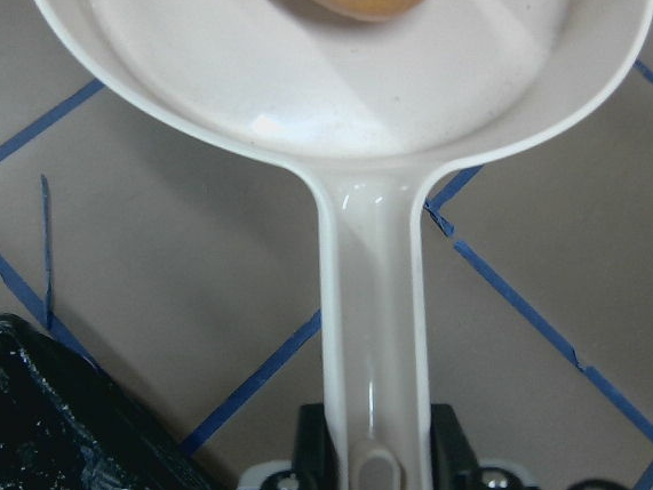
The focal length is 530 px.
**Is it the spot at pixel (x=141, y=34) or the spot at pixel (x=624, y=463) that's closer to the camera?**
the spot at pixel (x=141, y=34)

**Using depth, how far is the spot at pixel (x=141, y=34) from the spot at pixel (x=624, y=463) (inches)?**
approximately 15.4 inches

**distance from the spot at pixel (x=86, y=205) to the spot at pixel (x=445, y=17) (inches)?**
approximately 10.7 inches

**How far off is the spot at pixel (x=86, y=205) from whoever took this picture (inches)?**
approximately 14.5 inches

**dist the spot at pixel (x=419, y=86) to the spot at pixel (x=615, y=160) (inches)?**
approximately 11.7 inches

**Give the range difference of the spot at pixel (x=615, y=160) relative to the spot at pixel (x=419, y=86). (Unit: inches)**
approximately 8.7 inches

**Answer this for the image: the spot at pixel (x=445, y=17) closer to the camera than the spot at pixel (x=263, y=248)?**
yes

